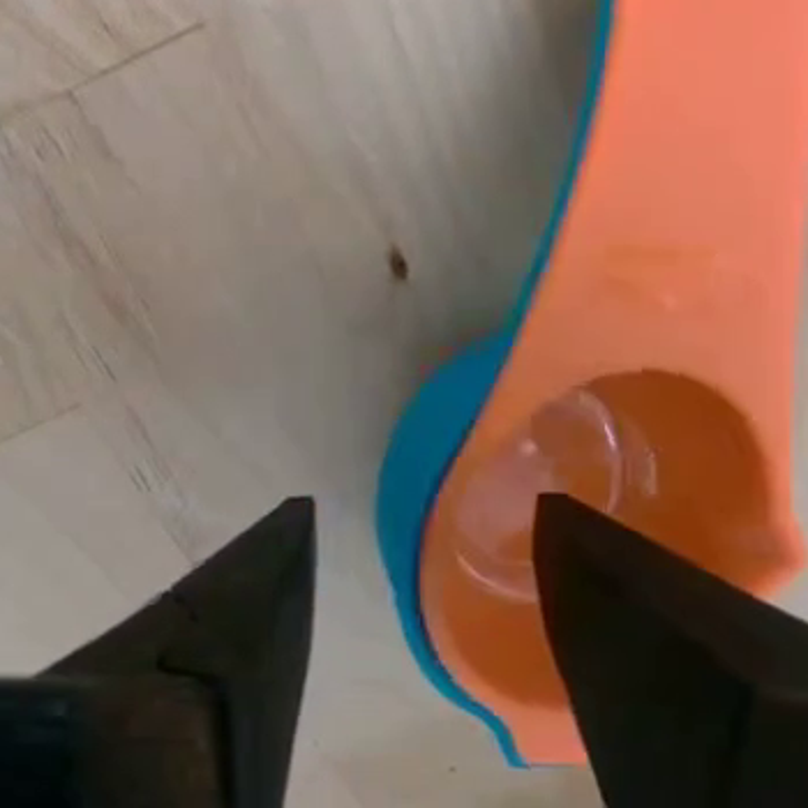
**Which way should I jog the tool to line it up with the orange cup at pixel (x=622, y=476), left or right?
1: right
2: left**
1

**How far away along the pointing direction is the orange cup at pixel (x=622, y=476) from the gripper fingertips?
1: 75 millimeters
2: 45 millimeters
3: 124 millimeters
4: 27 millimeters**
4

